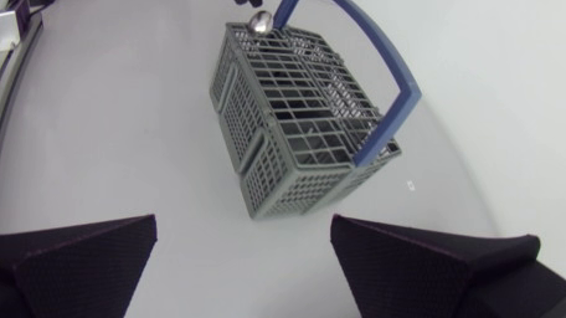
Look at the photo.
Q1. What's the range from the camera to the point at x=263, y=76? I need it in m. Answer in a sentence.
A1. Relative to the camera, the point at x=263, y=76 sits at a depth of 0.287 m.

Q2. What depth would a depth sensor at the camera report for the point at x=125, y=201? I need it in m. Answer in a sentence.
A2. From where the picture was taken, the point at x=125, y=201 is about 0.266 m away.

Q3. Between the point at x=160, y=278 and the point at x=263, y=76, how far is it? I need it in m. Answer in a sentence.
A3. A straight line from the point at x=263, y=76 to the point at x=160, y=278 would be 0.232 m long.

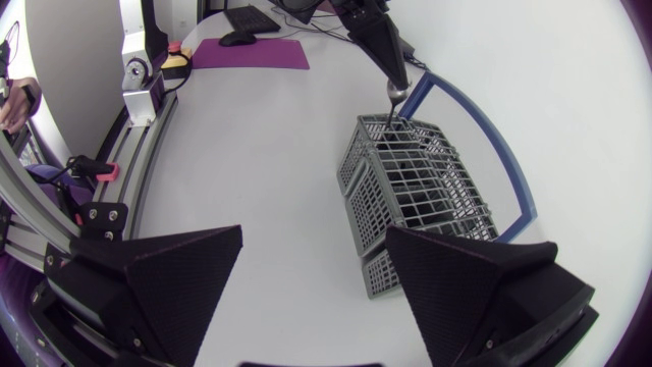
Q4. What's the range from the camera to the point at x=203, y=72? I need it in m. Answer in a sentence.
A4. Relative to the camera, the point at x=203, y=72 sits at a depth of 0.510 m.

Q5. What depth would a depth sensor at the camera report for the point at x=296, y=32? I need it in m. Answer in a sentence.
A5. From where the picture was taken, the point at x=296, y=32 is about 0.822 m away.

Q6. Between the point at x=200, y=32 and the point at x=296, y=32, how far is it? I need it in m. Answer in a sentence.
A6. A straight line from the point at x=296, y=32 to the point at x=200, y=32 would be 0.396 m long.

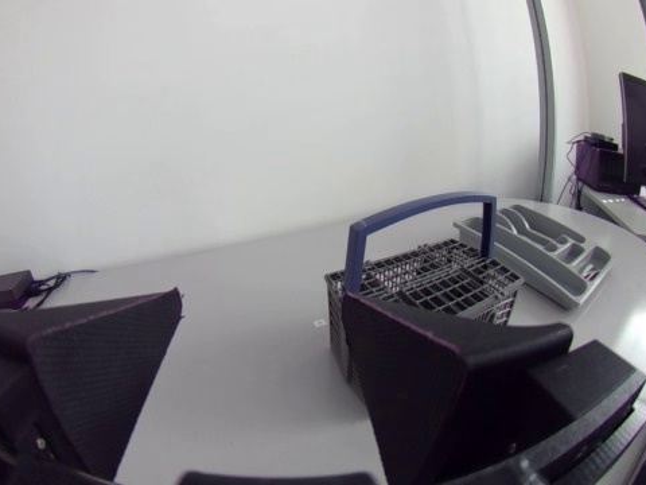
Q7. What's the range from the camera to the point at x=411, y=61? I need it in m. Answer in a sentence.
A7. Relative to the camera, the point at x=411, y=61 sits at a depth of 0.781 m.

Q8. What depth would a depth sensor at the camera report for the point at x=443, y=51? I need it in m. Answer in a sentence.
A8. From where the picture was taken, the point at x=443, y=51 is about 0.811 m away.

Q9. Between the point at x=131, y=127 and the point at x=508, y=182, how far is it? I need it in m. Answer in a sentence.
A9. A straight line from the point at x=508, y=182 to the point at x=131, y=127 would be 1.396 m long.

